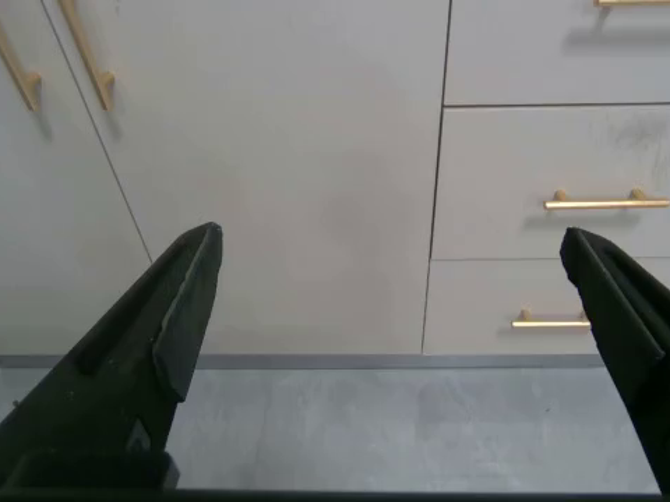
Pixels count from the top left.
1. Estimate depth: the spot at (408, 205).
About 62.1cm from the camera.
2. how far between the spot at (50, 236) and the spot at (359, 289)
I'd say 46.7cm.
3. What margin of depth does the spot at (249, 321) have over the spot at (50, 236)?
13.3cm.
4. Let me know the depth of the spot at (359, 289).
Maybe 74.8cm.
